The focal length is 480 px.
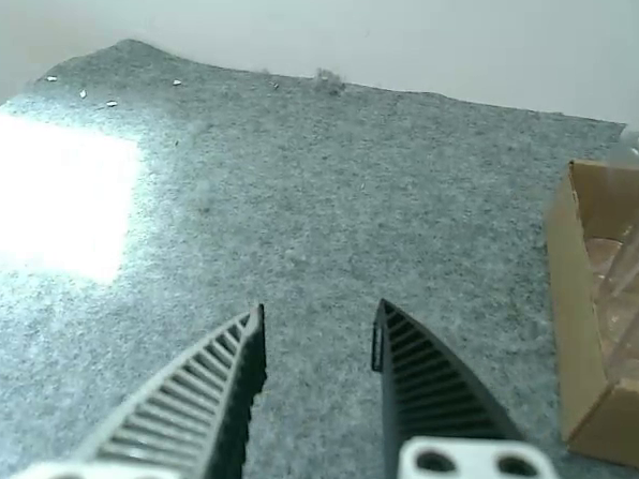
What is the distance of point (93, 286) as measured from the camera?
0.925 ft

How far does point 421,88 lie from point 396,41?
1.93 inches

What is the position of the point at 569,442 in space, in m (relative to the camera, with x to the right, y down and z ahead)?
(0.104, 0.085, 0.203)

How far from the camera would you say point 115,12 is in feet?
1.70

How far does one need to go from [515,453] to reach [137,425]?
62 mm

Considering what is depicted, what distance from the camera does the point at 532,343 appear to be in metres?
0.25

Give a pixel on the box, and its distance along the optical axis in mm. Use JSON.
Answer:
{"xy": [581, 288], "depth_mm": 218}

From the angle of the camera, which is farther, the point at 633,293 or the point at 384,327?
the point at 633,293

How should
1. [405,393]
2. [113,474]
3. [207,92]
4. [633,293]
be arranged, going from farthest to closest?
[207,92] > [633,293] > [405,393] > [113,474]

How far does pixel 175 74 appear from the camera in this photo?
19.34 inches

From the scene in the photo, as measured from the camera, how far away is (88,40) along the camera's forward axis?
555 mm

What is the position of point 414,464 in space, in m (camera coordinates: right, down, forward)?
(0.014, 0.034, 0.074)

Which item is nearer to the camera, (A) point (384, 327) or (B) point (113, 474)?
(B) point (113, 474)

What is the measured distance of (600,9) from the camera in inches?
14.27

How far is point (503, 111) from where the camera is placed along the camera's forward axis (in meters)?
0.43

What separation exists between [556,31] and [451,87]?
92mm

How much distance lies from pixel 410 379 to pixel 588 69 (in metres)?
0.39

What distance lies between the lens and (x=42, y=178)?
36.5 centimetres
